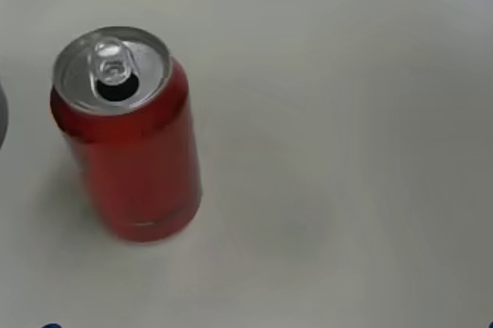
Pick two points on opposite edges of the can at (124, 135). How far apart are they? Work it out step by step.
Real span: about 6.0 cm
Opposite edges: (75, 158), (189, 106)
Apparent span = sqrt((189 - 75)^2 + (158 - 106)^2) = 125 px
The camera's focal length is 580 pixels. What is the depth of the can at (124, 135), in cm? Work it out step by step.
Distance from the camera = focal length * real span / apparent span = 580 * 6.0 / 125 = 27.8 cm
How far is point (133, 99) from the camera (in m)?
0.262
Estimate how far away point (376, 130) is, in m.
0.416
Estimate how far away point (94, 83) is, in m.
0.266
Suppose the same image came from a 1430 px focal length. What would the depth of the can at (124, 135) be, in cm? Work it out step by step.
Distance from the camera = focal length * real span / apparent span = 1430 * 6.0 / 125 = 68.6 cm
